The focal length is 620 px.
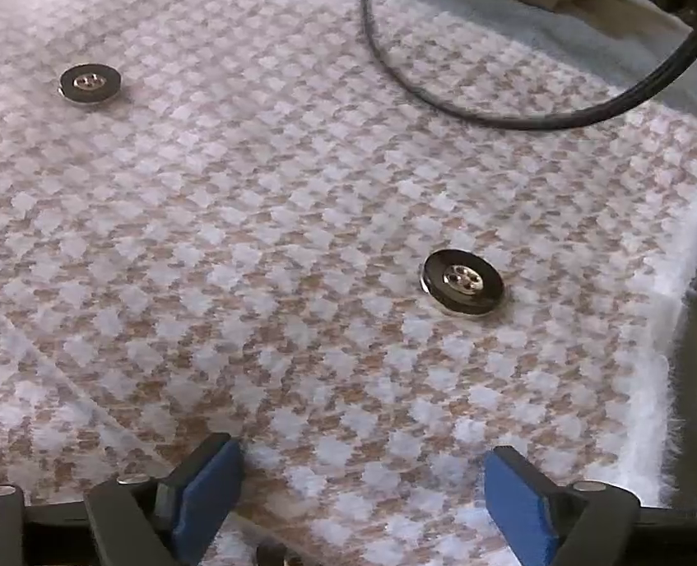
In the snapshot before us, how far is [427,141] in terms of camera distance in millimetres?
262

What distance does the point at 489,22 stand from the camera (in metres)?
0.391

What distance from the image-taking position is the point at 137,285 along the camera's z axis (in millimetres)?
184

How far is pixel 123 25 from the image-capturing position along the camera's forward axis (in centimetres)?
29.6

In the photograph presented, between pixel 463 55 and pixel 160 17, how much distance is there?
6.50 inches

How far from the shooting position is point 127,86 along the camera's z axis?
258 millimetres

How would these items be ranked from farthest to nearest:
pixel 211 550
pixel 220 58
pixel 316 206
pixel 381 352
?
pixel 220 58 > pixel 316 206 > pixel 381 352 > pixel 211 550

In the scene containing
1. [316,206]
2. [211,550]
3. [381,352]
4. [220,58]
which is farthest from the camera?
[220,58]

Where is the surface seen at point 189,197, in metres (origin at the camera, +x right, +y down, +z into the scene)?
(-0.056, -0.031, 0.215)

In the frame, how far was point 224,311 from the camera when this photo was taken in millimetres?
184

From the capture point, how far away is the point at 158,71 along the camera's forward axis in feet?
0.886

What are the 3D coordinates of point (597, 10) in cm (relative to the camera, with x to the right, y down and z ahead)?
(21.9, -24.5, 48.2)

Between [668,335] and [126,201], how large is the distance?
20.4cm

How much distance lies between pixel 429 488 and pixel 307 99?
7.09 inches

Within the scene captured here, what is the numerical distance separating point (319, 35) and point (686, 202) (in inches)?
7.93

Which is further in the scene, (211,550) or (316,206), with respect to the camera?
(316,206)

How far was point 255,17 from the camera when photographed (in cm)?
31.4

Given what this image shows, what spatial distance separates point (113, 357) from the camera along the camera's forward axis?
0.166m

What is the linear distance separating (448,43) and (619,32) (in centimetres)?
23.6

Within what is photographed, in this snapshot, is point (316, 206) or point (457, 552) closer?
point (457, 552)

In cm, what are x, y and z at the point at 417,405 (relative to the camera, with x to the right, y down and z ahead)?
(2.0, 3.5, 17.5)

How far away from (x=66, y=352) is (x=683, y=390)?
206 mm

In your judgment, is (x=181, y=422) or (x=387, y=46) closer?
(x=181, y=422)
